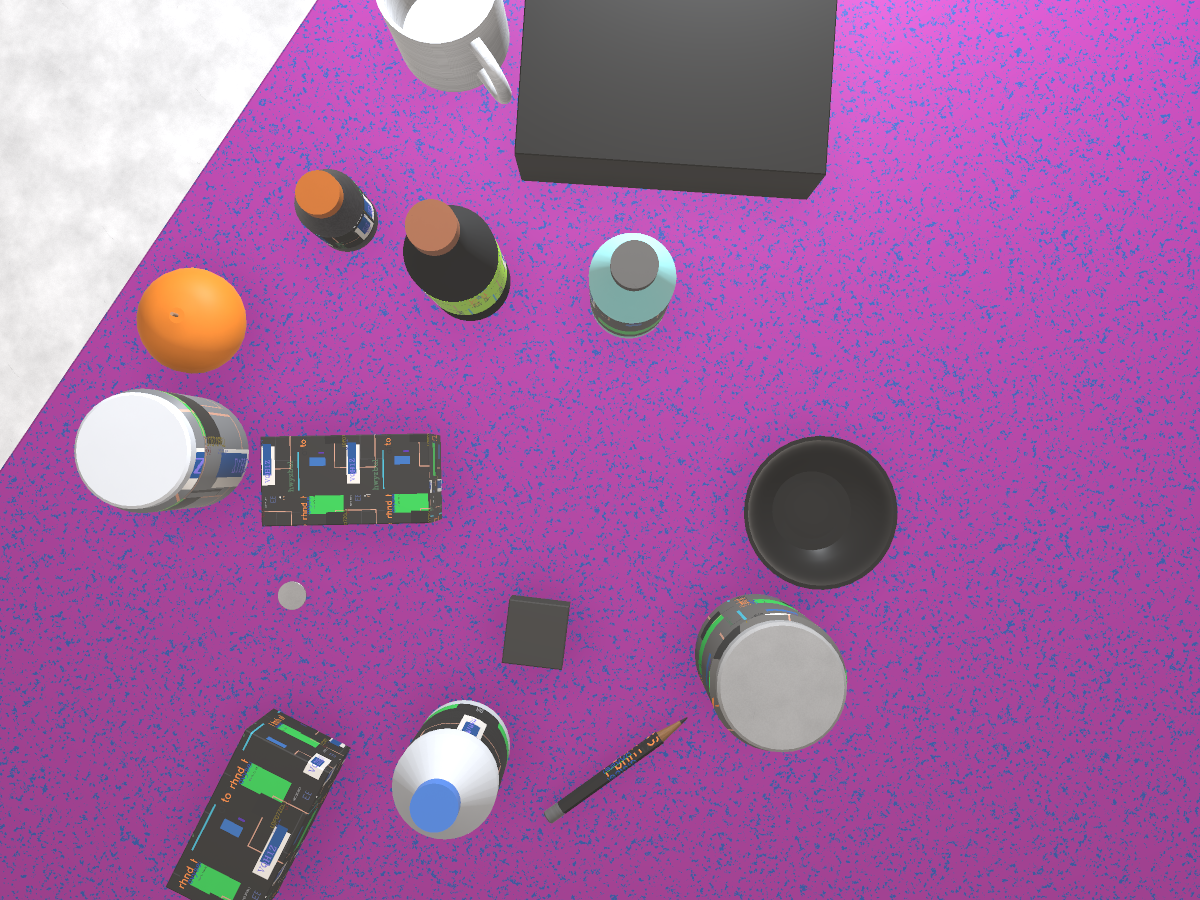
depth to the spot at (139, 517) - 0.985m
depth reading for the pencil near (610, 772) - 0.973m
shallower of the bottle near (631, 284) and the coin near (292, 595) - the bottle
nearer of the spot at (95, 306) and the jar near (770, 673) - the jar near (770, 673)
